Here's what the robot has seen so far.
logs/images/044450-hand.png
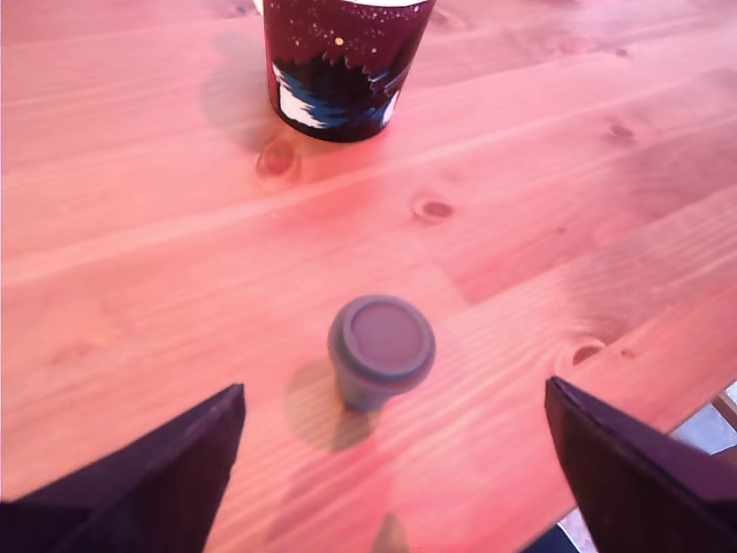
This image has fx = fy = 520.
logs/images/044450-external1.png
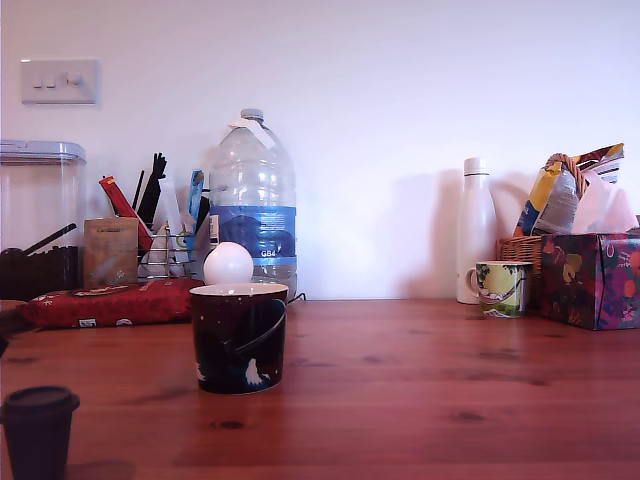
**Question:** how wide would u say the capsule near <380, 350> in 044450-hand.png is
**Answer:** roughly 3.5 centimeters

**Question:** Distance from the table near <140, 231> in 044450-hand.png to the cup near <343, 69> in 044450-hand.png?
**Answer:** roughly 11.5 centimeters

